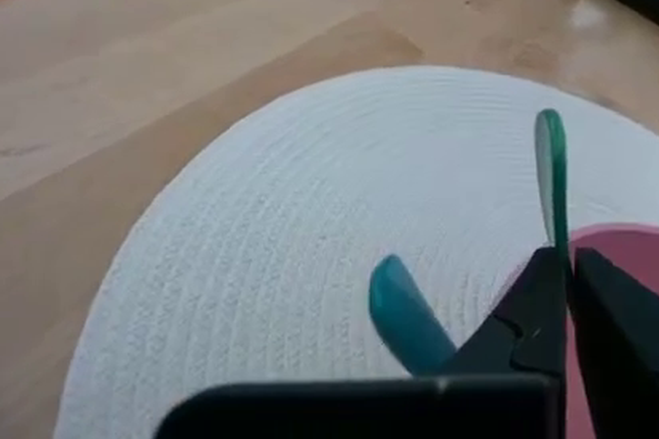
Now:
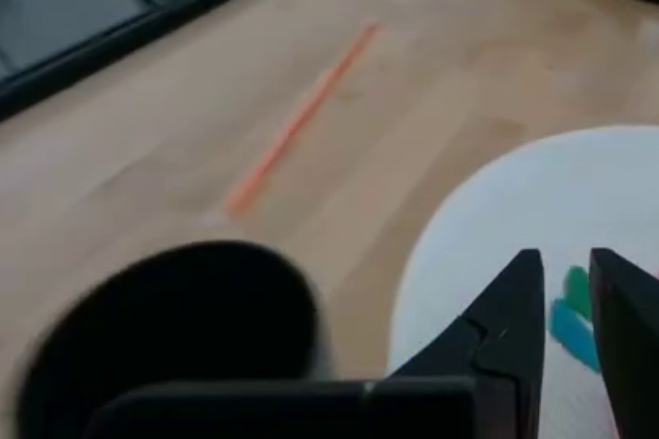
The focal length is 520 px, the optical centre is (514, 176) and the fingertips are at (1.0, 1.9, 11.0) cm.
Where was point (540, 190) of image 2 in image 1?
[428, 120]
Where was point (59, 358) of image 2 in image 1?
out of view
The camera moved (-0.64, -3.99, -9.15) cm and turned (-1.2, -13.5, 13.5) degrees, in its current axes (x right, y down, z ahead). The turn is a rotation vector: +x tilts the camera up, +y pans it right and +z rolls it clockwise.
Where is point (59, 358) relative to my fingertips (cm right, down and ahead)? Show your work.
Same point in image 1: out of view, so can't triangulate
Estimated depth ≈ 14.9 cm
Right of the camera ≈ -13.2 cm
Down from the camera ≈ 5.3 cm
From the fingertips = (right, down, depth) − fingertips = (-13.2, 5.3, 14.9) − (1.0, 1.9, 11.0) = (-14.2, 3.4, 3.9) cm
Would closing now pinch that exact spot? no
